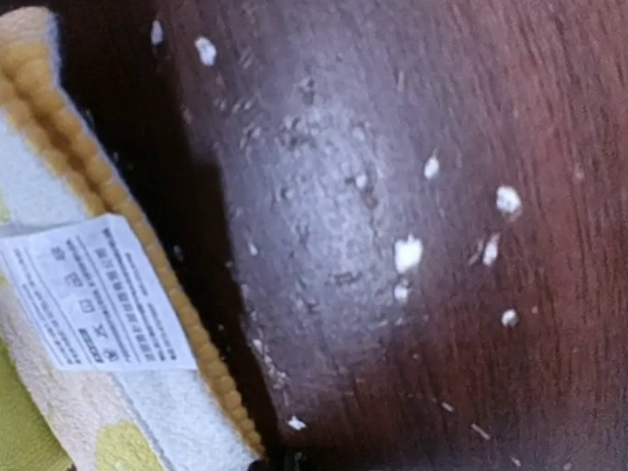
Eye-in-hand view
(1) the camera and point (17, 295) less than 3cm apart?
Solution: nope
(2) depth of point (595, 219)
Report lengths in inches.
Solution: 1.9in
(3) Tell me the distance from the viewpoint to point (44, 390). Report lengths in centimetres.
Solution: 9.1cm
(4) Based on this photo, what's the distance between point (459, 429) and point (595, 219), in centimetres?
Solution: 4.1cm
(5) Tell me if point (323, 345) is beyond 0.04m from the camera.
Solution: yep
